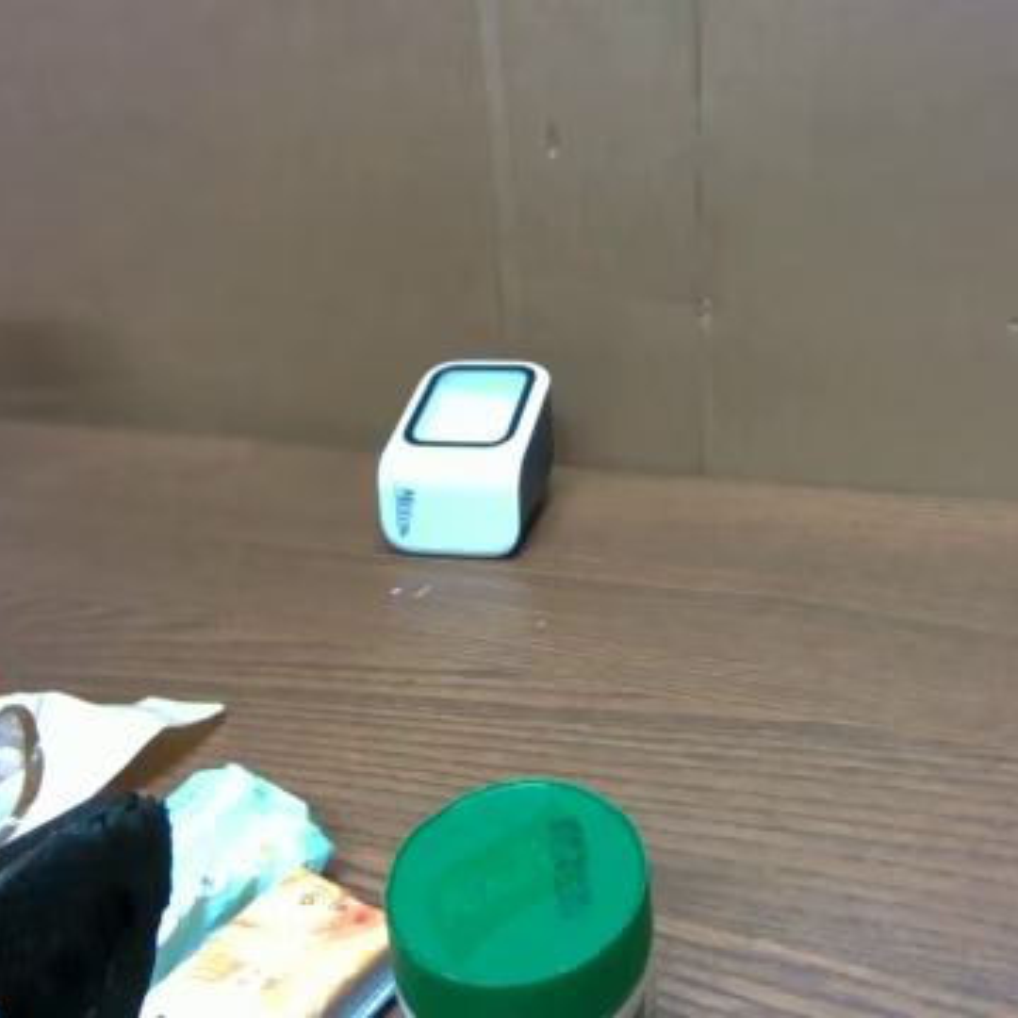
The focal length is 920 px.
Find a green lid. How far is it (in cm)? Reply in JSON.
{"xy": [518, 903], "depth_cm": 22.1}
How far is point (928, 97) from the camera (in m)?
0.518
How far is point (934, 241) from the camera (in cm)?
54.7
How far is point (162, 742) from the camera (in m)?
0.412
